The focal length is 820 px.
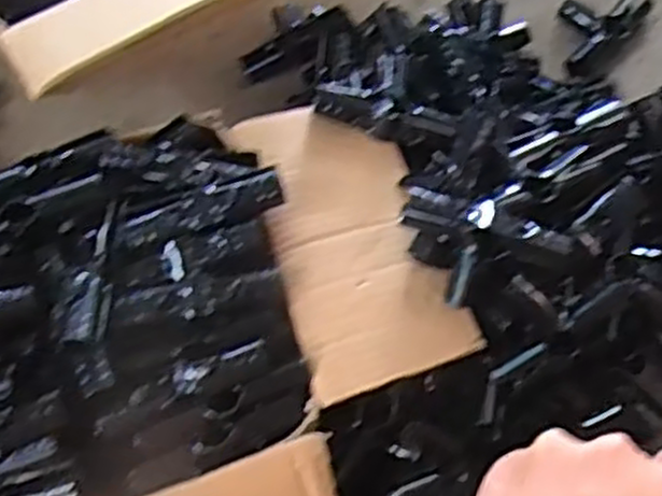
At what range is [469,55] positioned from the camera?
2.510ft

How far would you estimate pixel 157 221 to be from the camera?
661mm

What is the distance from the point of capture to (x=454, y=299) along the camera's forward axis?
2.128 feet

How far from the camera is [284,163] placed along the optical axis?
690mm

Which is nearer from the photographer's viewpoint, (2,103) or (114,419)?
(114,419)

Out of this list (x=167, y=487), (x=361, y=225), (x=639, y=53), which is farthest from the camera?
(x=639, y=53)

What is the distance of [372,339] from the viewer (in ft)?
2.115

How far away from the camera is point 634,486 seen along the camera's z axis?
280mm

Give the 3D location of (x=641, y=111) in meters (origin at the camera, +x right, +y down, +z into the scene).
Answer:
(0.313, -0.137, 0.795)

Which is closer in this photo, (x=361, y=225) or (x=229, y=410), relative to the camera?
(x=229, y=410)

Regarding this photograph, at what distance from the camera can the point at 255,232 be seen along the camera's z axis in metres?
0.663

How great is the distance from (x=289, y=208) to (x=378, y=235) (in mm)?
79

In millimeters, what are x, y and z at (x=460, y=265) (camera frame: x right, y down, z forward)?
(102, 13, 639)

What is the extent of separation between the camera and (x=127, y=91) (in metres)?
0.950

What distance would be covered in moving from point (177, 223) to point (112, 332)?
9.7 centimetres

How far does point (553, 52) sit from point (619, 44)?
0.073m

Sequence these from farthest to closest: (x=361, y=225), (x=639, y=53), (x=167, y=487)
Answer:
(x=639, y=53)
(x=361, y=225)
(x=167, y=487)

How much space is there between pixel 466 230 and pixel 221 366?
0.698 feet

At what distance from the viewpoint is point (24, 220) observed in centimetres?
65.5

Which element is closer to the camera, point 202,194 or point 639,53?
point 202,194

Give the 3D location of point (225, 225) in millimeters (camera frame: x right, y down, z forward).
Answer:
(-83, -19, 655)

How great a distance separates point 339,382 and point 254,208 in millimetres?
153

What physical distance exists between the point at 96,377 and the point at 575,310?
36.1cm
